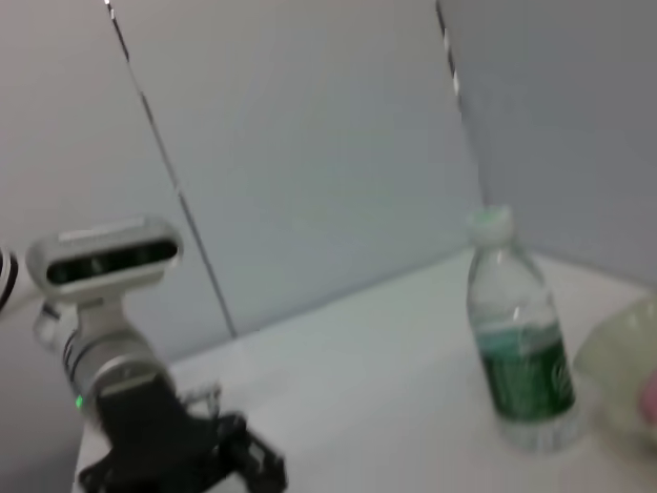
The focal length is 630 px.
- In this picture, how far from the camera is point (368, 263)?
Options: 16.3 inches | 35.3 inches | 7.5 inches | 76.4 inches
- 35.3 inches
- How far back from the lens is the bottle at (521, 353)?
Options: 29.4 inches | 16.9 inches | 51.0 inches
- 16.9 inches
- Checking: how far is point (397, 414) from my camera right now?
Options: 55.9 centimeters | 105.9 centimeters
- 55.9 centimeters
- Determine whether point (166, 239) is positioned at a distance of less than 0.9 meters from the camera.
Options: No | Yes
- Yes
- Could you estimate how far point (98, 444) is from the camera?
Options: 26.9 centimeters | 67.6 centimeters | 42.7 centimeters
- 67.6 centimeters
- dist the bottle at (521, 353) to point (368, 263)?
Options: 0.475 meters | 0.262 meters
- 0.475 meters
